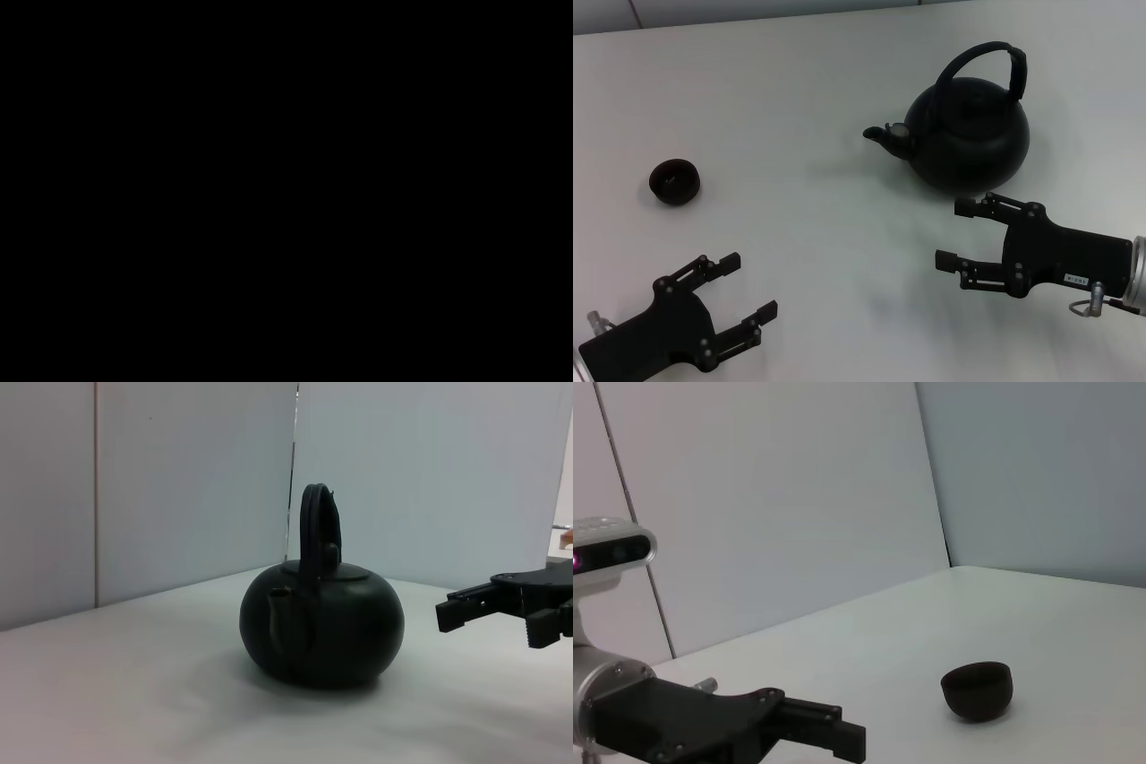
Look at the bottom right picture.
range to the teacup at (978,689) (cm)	46
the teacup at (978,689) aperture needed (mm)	49
